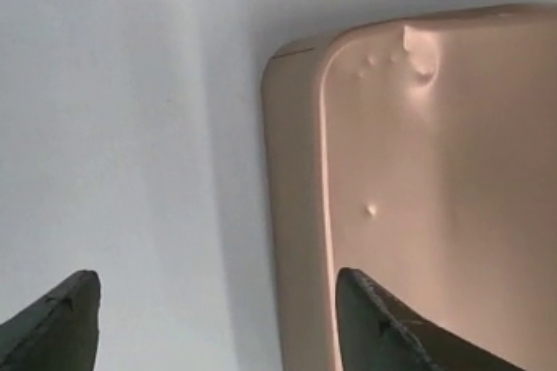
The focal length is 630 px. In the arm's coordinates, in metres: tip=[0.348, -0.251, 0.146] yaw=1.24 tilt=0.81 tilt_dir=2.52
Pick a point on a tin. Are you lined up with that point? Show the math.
Tin: pixel (510, 204)
Going straight down, the gripper lands at: (133, 217)
Error right in the image ≈ 0.140 m
Error up in the image ≈ 0.007 m
Image right, in the arm's axes = (cos(yaw), sin(yaw)) = (cos(1.24), sin(1.24)) = (0.325, 0.946)
Image up, in the arm's axes = (-sin(yaw), cos(yaw)) = (-0.946, 0.325)
Move = error right × image right + error up × image up = 0.140 × (0.325, 0.946) + 0.007 × (-0.946, 0.325) = (0.039, 0.135) m
Goal = tip + move = (0.348, -0.251) + (0.039, 0.135) = (0.387, -0.116) m
Distance to move = √(0.039² + 0.135²) = 0.141 m
Lined up (within 0.02 m)? 0.141 ≥ 0.02, so no
